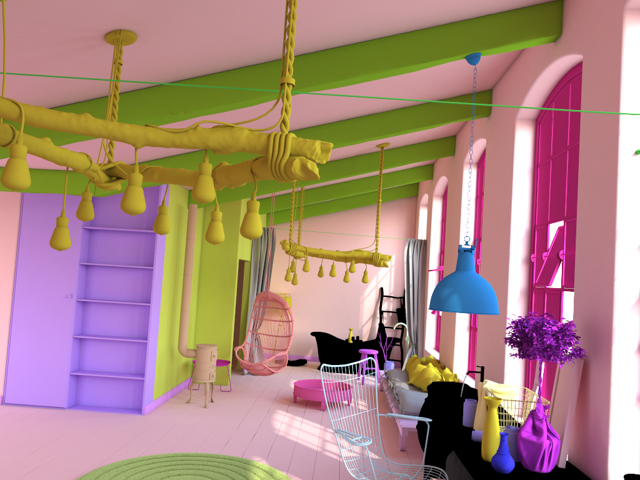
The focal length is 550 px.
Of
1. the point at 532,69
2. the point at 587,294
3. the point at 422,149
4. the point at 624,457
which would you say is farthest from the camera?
the point at 422,149

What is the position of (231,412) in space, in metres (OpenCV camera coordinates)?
(-1.19, 2.23, 7.46)

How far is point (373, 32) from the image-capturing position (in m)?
4.16

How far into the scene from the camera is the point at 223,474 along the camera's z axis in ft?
16.5

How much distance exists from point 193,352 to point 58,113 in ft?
19.7

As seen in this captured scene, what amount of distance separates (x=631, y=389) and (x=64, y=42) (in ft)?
13.0

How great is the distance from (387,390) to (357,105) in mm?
4196

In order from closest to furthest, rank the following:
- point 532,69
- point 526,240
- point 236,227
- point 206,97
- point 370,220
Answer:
point 206,97 → point 532,69 → point 526,240 → point 236,227 → point 370,220

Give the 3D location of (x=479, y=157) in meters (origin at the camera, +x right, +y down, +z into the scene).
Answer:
(2.15, -1.21, 7.50)

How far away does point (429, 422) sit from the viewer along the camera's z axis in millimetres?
5185

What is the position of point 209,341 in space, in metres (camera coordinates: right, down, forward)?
(-1.84, 1.58, 9.23)

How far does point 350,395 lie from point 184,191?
3865mm

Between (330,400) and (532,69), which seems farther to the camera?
(330,400)

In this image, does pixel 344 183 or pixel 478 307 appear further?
pixel 344 183

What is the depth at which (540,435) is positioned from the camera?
3.29m

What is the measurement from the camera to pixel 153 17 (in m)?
3.35

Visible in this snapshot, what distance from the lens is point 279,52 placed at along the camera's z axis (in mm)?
4181

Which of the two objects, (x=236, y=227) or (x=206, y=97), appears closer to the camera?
(x=206, y=97)

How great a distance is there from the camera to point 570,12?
4.09 metres

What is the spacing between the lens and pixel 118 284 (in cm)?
736

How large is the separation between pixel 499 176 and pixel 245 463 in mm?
3852

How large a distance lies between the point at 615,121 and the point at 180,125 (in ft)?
12.4

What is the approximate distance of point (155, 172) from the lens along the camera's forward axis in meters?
3.24
